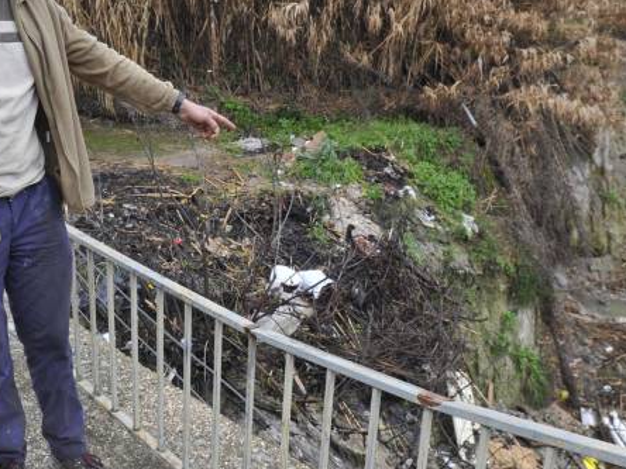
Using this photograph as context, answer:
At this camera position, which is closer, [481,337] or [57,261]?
[57,261]

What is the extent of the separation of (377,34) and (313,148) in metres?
2.13

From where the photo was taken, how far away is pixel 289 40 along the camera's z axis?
8.06 metres

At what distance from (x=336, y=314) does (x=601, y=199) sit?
7215mm

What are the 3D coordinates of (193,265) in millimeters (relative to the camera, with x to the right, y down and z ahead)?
(-736, 190, 4903)

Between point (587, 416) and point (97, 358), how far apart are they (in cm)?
518

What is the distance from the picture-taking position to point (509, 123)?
854 cm

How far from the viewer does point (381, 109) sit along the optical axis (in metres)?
8.59

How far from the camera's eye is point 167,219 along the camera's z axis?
217 inches

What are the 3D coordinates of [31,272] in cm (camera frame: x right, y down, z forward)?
(-90, 12, 254)

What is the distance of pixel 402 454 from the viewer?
4463 mm

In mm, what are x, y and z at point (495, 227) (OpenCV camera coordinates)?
(1706, -69, 7477)

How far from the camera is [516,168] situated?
8605 mm

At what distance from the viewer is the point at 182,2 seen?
831cm

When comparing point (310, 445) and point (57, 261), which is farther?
point (310, 445)

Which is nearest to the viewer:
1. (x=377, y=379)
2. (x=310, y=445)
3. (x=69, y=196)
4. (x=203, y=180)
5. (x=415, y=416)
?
(x=377, y=379)

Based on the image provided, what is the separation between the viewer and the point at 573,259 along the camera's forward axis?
10204 mm

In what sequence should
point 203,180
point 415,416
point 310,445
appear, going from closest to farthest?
1. point 310,445
2. point 415,416
3. point 203,180

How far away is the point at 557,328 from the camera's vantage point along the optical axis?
7.95 meters

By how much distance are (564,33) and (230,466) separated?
6999mm

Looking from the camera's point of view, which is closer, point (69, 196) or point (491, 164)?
point (69, 196)

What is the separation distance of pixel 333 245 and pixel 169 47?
3998 mm

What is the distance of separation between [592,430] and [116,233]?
449 cm
